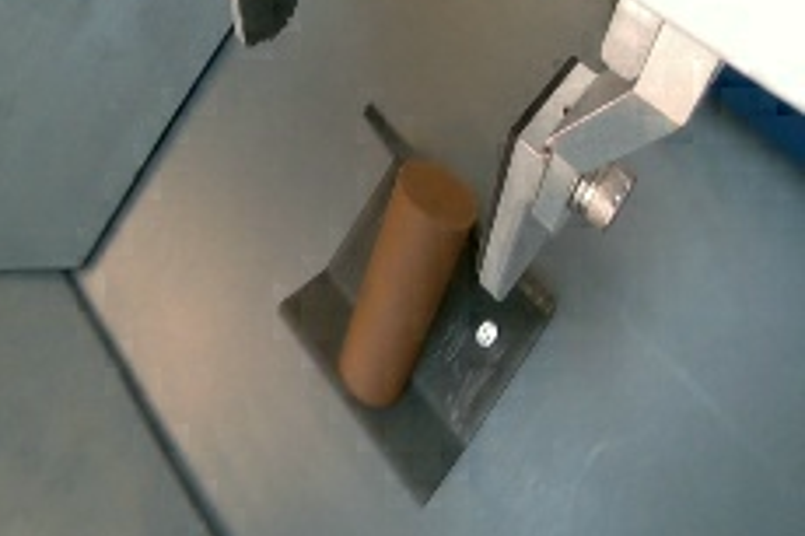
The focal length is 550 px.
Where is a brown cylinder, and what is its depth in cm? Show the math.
Location: (428, 215)
Endpoints: (369, 273), (439, 296)
Size in the image = sqrt((439 - 369)**2 + (296 - 273)**2) = 74 px
Physical size ~ 3.6 cm
Distance from the camera = focal length * physical size / size in the image = 550 * 3.6 / 74 = 26.8 cm
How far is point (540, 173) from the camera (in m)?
0.11
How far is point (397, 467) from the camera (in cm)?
29.7
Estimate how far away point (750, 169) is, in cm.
29.2
